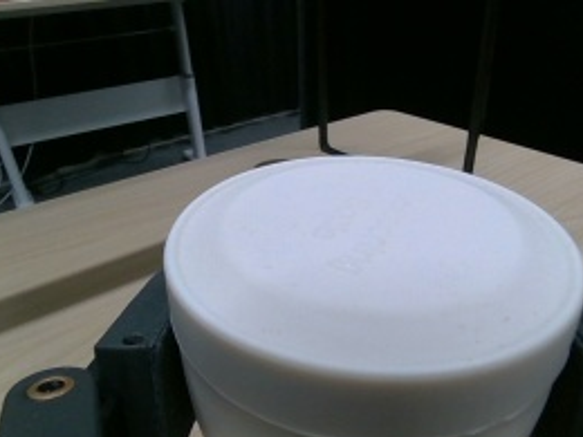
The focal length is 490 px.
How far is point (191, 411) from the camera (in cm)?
8.6
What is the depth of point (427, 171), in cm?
9.0
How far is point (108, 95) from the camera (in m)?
1.747
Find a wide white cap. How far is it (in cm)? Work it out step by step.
Location: (373, 270)
Edge pixels: (171, 300), (581, 300)
Size in pixels = 581 - 171 = 410 px
Physical size ~ 5.4 cm
Distance = focal length * physical size / size in pixels = 490 * 5.4 / 410 = 6.5 cm
